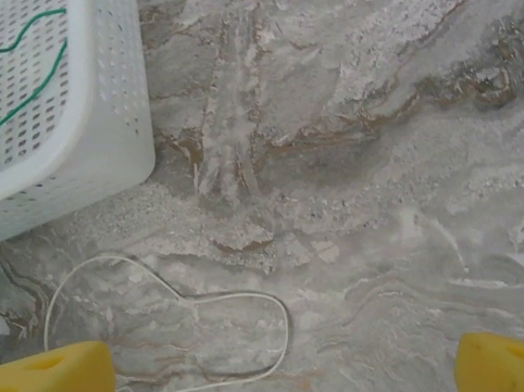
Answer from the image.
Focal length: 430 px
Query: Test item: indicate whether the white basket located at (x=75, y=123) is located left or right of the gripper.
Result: left
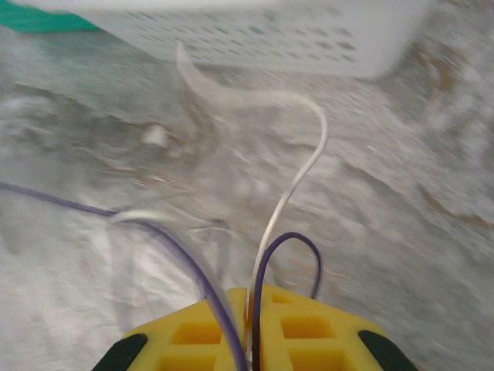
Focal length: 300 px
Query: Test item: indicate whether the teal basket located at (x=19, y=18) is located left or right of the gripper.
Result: left
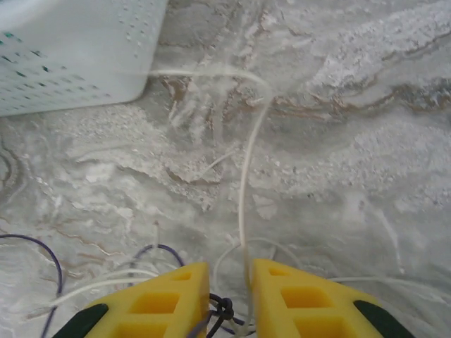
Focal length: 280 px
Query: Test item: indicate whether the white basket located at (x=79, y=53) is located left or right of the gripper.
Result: left
